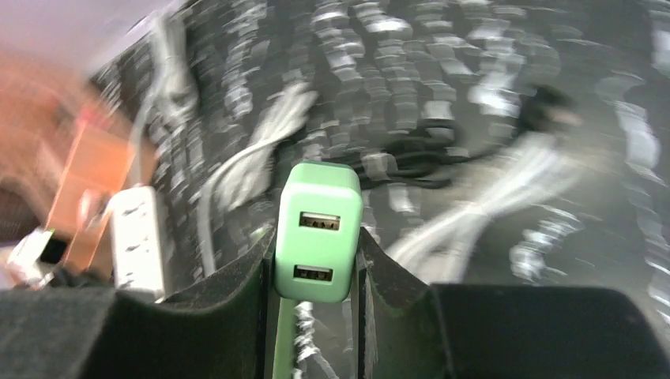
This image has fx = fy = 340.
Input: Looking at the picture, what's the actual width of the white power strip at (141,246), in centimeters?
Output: 7.6 cm
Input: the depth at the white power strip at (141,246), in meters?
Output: 0.471 m
